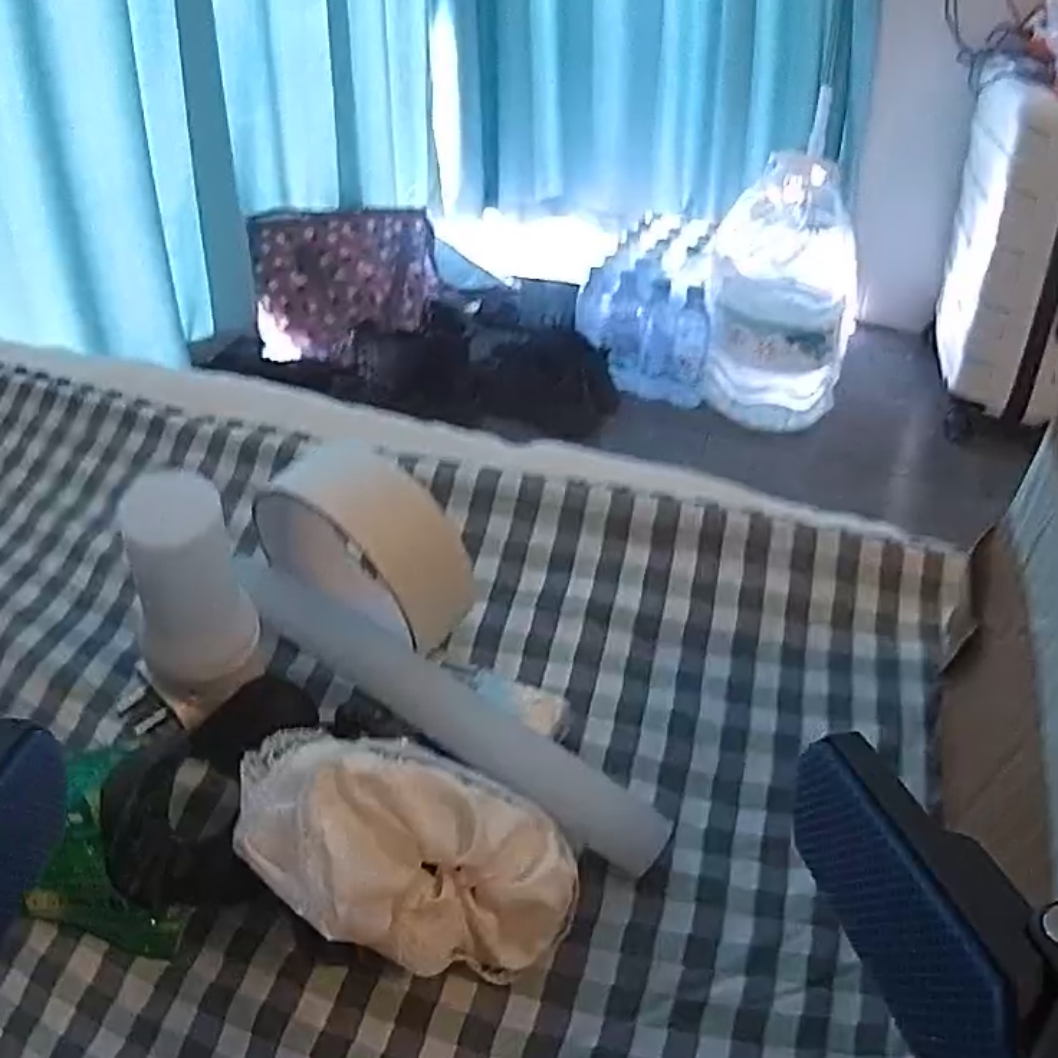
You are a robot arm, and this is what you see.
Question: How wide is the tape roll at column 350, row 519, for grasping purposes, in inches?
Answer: Around 2.8in.

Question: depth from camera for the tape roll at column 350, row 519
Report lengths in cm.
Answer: Around 26.8cm.

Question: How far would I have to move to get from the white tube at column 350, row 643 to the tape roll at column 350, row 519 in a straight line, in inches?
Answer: Around 1.8in.

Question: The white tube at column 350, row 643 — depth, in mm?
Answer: Around 288mm.

